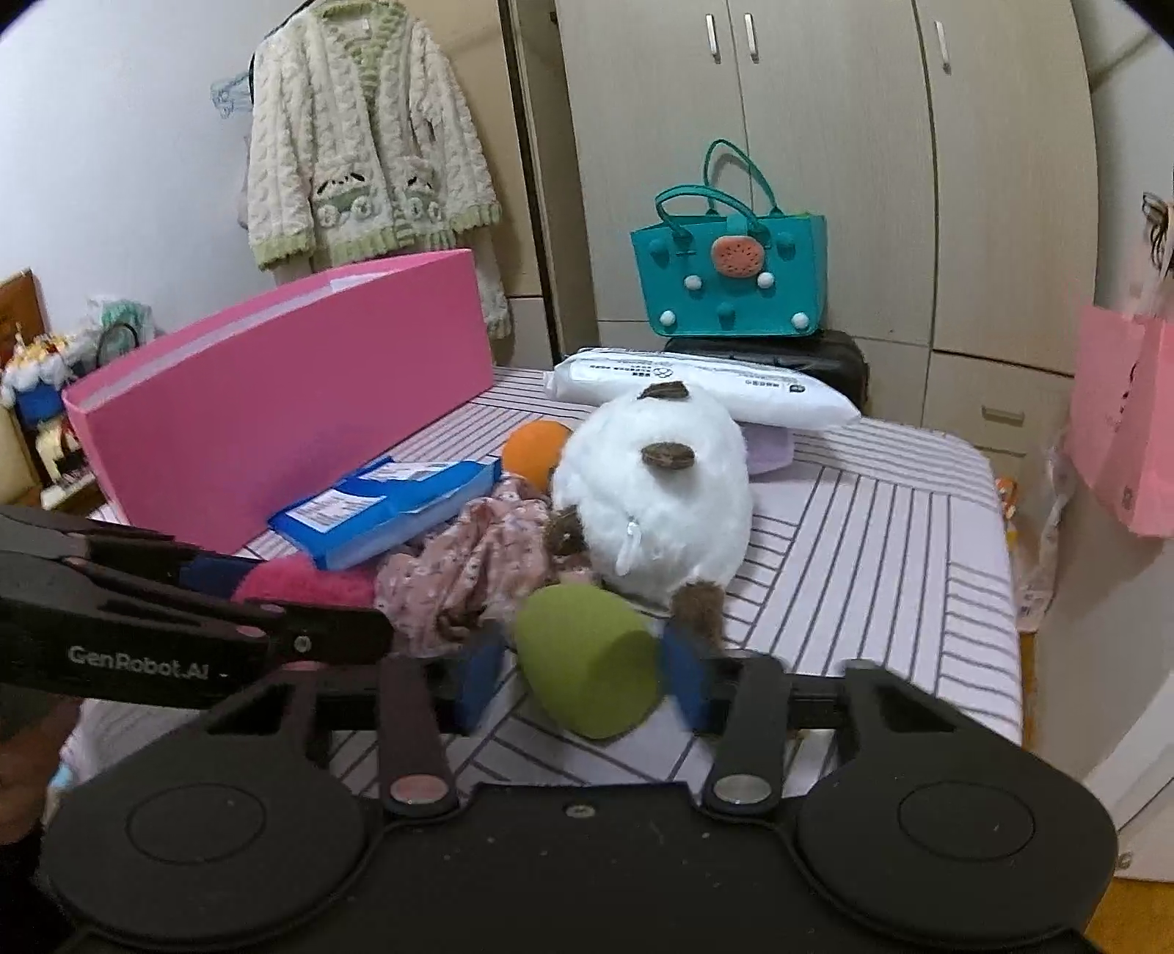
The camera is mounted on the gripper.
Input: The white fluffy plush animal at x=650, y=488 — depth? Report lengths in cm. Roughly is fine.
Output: 17
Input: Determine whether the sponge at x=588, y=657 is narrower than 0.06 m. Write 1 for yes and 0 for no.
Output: 1
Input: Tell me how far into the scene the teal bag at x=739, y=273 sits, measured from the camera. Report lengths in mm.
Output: 771
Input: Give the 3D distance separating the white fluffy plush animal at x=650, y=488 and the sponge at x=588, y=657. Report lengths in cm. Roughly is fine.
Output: 6
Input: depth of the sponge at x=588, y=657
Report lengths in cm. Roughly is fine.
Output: 14
